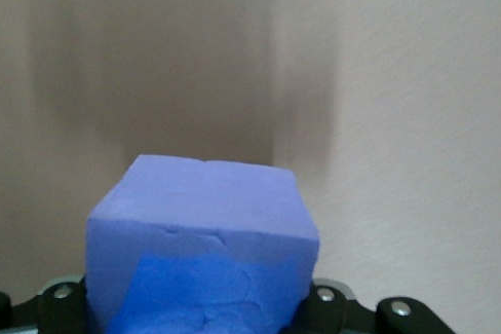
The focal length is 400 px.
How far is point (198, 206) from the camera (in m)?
0.115
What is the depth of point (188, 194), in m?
0.122
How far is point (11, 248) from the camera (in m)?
0.217
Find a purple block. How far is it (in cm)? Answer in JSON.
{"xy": [202, 250], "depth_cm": 10.4}
